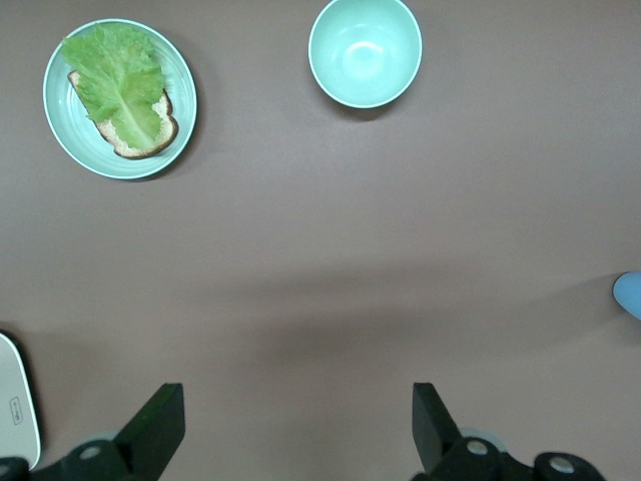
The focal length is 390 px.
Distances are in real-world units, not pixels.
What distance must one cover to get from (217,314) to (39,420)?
1.085 feet

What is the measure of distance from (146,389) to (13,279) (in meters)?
0.25

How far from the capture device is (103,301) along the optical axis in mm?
561

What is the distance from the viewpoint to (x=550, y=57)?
504mm

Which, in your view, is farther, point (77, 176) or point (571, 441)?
point (571, 441)

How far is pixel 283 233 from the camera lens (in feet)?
1.78

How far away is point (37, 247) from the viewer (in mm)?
550

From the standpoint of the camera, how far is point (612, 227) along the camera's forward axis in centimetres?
53.7

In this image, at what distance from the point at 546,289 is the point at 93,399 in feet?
2.27

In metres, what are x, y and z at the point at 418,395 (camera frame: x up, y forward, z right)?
(-0.055, 0.141, 0.034)

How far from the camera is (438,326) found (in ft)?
1.84

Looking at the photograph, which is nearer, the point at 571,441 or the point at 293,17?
the point at 293,17

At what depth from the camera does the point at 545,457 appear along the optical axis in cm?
9.9

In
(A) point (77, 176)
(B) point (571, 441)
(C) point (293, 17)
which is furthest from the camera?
(B) point (571, 441)

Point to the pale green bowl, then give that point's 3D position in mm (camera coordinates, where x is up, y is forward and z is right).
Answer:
[365,53], at (245, 495, 53)

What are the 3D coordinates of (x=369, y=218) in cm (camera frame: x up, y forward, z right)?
(3.6, 53.9, 6.3)

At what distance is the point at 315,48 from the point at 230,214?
0.24m

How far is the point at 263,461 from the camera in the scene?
59.8cm
